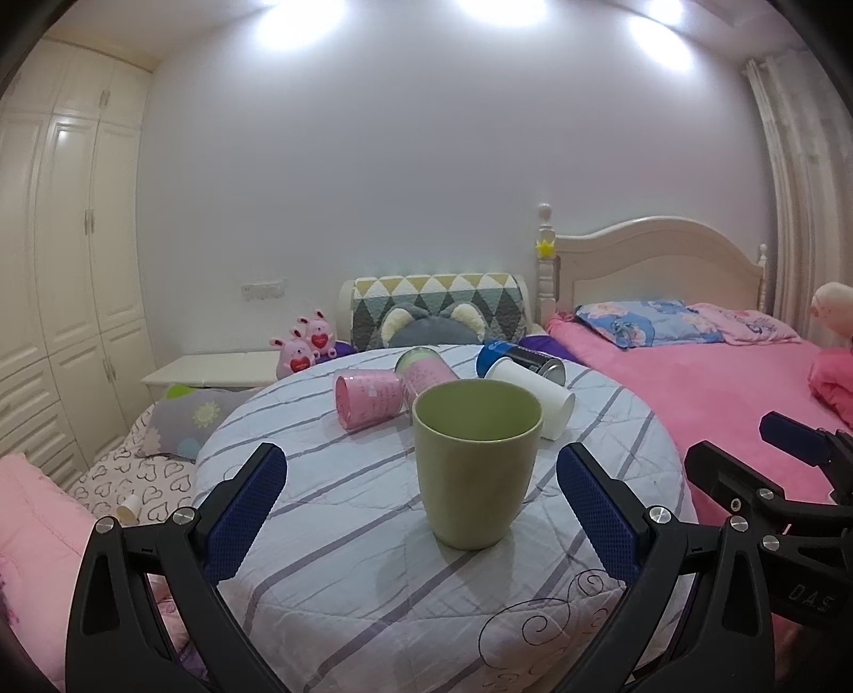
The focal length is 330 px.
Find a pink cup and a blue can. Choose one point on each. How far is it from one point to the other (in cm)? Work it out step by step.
Pink cup: pixel (368, 398), depth ≈ 34.8 cm
Blue can: pixel (543, 364), depth ≈ 36.1 cm
Gap across the image ≈ 20.0 cm
Depth gap = 36.1 - 34.8 = 1.3 cm
Distance = sqrt(gap across the image^2 + depth gap^2) = sqrt(20.0^2 + 1.3^2) = 20.0 cm
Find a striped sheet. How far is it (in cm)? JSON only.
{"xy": [347, 595], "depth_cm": 15.6}
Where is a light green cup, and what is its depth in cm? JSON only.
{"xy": [478, 429], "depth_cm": 22.4}
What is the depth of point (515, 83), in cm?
105.9
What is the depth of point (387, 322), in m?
1.156
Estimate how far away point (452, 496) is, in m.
0.171
